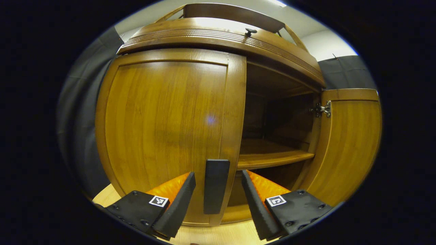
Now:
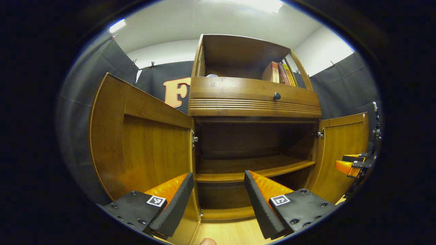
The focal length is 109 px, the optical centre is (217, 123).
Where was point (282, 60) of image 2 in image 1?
[276, 33]
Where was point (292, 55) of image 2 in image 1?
[287, 29]
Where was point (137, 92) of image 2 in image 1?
moved
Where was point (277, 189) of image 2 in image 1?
on the gripper
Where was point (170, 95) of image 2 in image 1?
hidden
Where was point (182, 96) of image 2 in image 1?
hidden
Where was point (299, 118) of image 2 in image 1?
[294, 73]
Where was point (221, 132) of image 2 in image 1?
hidden
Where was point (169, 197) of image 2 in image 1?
on the gripper
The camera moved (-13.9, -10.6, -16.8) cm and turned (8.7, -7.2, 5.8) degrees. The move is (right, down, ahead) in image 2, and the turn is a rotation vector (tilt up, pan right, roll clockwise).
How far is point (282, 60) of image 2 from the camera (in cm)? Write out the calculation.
Same point in image 1: (276, 33)
Lens distortion: too large to triangulate
Estimated depth ≈ 61.3 cm
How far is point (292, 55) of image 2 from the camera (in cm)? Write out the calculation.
Same point in image 1: (287, 29)
Lens distortion: too large to triangulate
Estimated depth ≈ 46.1 cm
